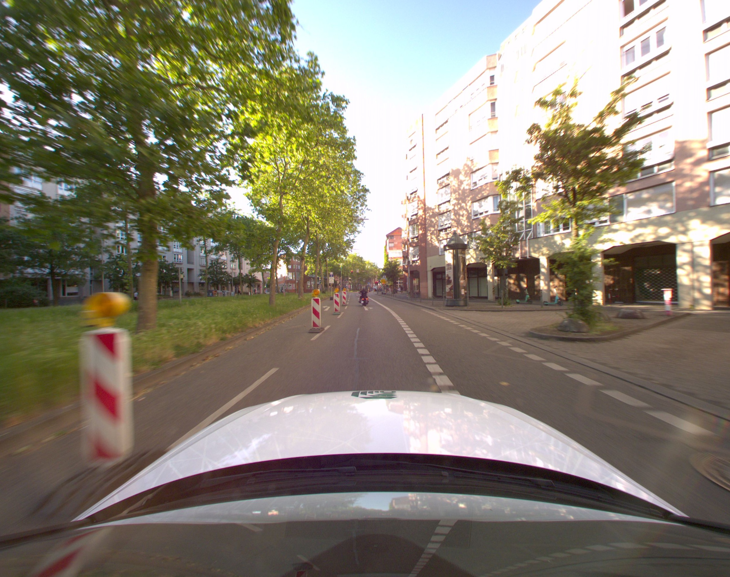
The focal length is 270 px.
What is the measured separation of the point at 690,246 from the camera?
13050 mm

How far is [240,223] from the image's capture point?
8465 mm

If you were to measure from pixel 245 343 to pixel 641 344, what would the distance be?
33.8 feet

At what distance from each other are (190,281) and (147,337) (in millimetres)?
65326

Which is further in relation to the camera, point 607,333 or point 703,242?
point 703,242

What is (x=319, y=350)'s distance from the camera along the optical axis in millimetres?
6865

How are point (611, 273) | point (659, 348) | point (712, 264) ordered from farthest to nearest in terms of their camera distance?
point (611, 273) → point (712, 264) → point (659, 348)

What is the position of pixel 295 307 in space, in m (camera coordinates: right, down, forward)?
(-4.96, 1.36, 18.13)

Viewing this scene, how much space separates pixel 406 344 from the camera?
7377mm

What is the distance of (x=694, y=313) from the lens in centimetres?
1143

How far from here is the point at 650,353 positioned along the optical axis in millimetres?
5859

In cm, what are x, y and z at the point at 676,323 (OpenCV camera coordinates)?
(1068, 124, 952)

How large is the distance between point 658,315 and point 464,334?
805 centimetres

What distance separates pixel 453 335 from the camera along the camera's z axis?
875 centimetres

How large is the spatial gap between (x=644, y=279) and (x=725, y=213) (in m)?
7.97

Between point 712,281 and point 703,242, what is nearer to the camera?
point 703,242

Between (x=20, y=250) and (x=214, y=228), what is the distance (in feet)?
92.0

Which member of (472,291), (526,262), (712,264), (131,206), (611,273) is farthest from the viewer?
(472,291)

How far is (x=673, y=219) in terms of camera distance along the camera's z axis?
532 inches

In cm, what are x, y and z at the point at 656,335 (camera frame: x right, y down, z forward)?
(806, 135, 767)

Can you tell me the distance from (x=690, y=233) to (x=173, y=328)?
70.8ft

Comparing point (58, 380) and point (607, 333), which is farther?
point (607, 333)

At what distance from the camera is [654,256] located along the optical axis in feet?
53.1
